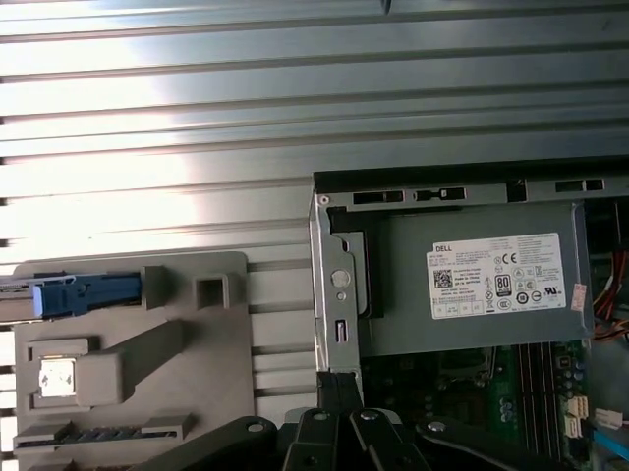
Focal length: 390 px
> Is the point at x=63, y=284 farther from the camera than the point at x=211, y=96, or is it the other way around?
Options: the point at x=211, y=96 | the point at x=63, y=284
the point at x=211, y=96
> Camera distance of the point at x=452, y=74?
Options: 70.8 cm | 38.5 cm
38.5 cm
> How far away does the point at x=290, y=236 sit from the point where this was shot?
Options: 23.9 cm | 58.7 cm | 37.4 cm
37.4 cm
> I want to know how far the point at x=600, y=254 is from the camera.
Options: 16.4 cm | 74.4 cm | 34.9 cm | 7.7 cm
34.9 cm
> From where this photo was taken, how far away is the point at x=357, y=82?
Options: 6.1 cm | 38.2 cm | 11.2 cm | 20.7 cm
38.2 cm
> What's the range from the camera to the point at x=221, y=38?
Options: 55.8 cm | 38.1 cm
38.1 cm
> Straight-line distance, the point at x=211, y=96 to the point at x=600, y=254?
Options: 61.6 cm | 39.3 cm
39.3 cm
